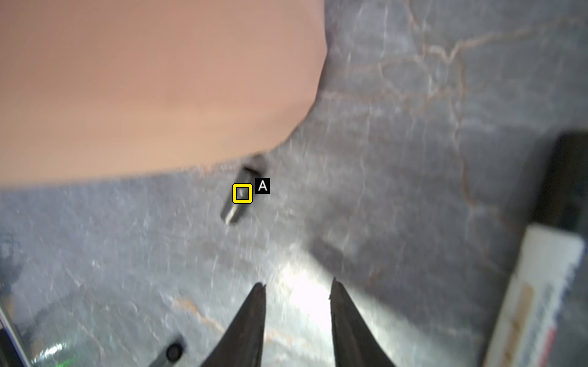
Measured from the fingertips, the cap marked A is 6.5 cm away.
